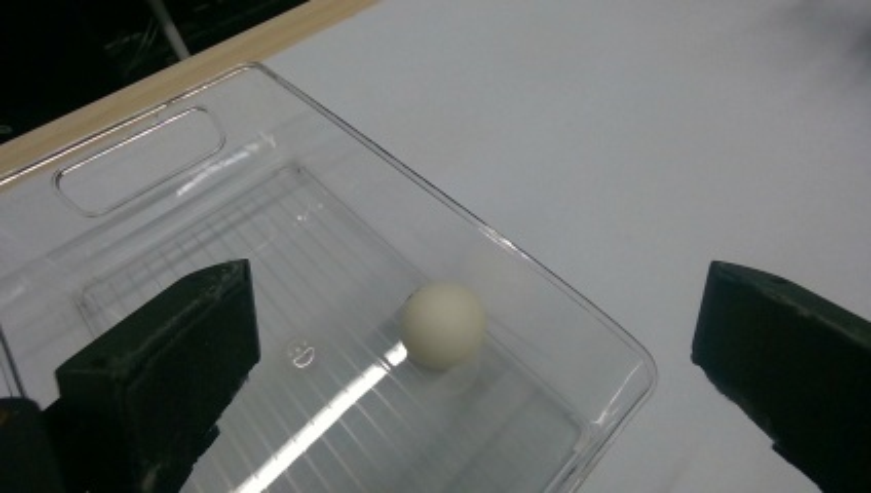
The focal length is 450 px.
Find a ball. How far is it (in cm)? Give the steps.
Pixel: (442, 327)
Edge pixels: (425, 286), (459, 363)
Span in pixels = sqrt((459 - 425)**2 + (363 - 286)**2) = 84 px
Physical span ~ 4.0 cm
Distance = focal length * physical span / span in pixels = 450 * 4.0 / 84 = 21.4 cm
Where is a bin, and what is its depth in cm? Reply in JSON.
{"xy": [138, 163], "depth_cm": 32.1}
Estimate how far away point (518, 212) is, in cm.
29.0
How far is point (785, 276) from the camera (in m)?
0.254
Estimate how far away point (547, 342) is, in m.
0.237
